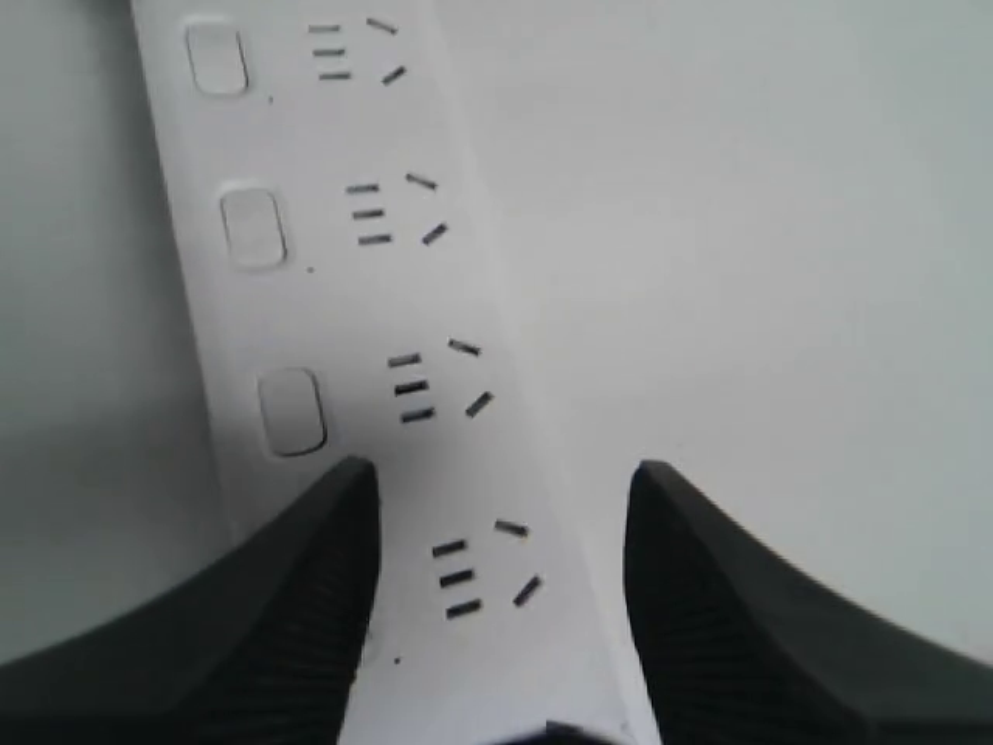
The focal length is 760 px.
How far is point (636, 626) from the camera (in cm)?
11.3
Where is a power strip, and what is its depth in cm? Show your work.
Pixel: (335, 256)
Edges: (211, 418), (504, 337)
Size in the image = √((504 − 211)² + (418 − 337)²) = 304 px
Physical size ≈ 6.7 cm
Depth = focal length × physical size / size in the image = 760 × 6.7 / 304 = 16.8 cm
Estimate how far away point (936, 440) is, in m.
0.247
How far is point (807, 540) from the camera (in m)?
0.224
